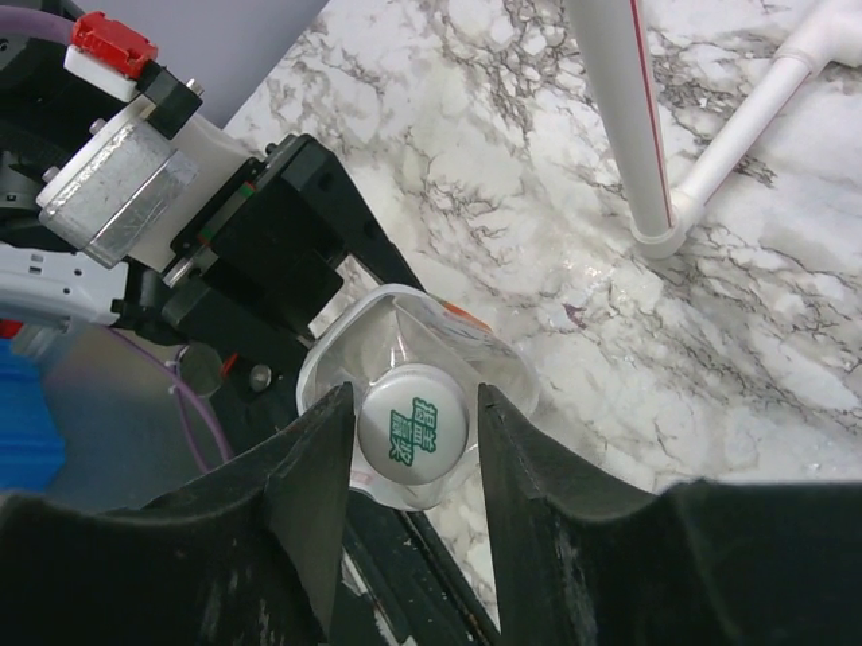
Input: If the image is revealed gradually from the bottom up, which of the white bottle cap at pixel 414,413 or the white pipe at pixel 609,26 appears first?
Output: the white bottle cap
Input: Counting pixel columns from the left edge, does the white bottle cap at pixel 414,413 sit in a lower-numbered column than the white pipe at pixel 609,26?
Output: yes
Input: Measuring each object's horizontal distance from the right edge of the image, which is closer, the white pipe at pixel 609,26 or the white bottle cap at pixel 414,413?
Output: the white pipe
